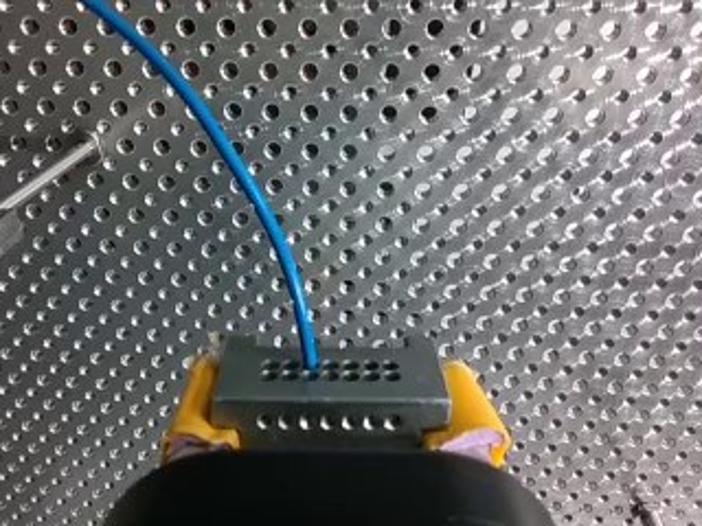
Query: How far back is pixel 676,364 relative to pixel 602,53, as seen by the camera? No need to be exact.
Result: around 0.07 m
Query: What's the distance to pixel 259,268 from the camera position? No need to be exact.
Result: around 0.38 m
Query: Need depth of pixel 606,233 from the camera. No need to be exact.
Result: around 0.36 m
Query: Determine whether pixel 110,481 is positioned farther from the camera than pixel 415,185. Return a boolean.
Result: true
Query: Is pixel 235,246 nearer than 0.62 m to the camera or not? Return a boolean.
Result: true
Query: Let me check the distance from pixel 110,481 to pixel 606,233. No need to be exact.
Result: around 0.37 m
Query: Give me the direct distance from pixel 602,53 to pixel 235,246. No need to be exact.
Result: around 0.21 m
Query: Measure pixel 415,185 to pixel 676,364, straight line. No need to be exact.
Result: around 0.19 m
